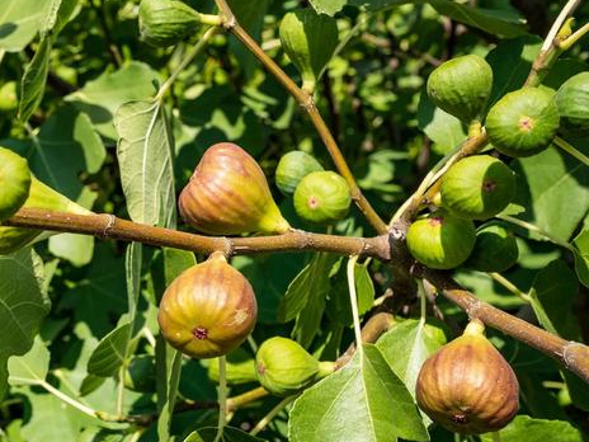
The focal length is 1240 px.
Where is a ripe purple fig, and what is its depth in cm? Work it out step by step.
Position in the image: (469, 385)
Edge pixels: (448, 343), (490, 431)
Apparent size = sqrt((490 - 448)^2 + (431 - 343)^2) = 98 px
Real size: about 4.3 cm
Depth = focal length * real size / apparent size = 1240 * 4.3 / 98 = 54.4 cm
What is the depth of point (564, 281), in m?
0.686
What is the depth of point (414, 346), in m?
0.638
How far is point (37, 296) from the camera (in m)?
0.658
